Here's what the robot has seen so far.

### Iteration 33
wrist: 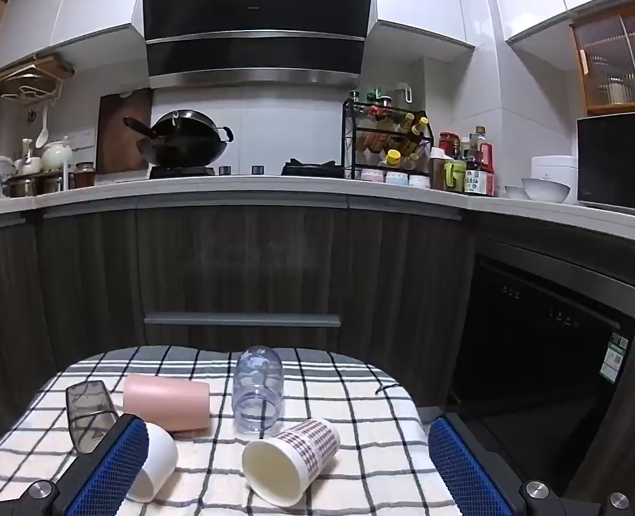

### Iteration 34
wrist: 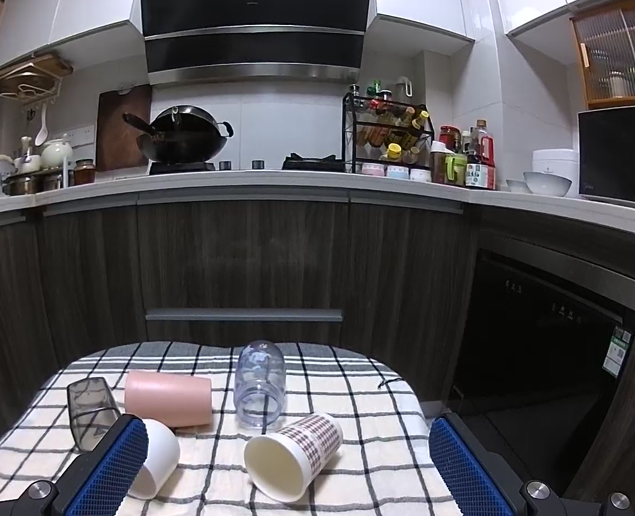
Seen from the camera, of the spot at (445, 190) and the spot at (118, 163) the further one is the spot at (118, 163).
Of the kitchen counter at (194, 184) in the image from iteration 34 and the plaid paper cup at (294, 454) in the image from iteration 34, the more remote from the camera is the kitchen counter.
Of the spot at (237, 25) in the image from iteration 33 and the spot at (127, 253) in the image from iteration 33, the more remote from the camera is the spot at (237, 25) in the image from iteration 33.
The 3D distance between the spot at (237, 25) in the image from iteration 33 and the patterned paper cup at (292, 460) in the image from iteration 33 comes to 56.4 inches.
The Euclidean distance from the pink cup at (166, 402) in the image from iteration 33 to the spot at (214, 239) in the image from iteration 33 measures 24.2 inches.
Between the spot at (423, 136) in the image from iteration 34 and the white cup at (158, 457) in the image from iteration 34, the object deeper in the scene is the spot at (423, 136) in the image from iteration 34.
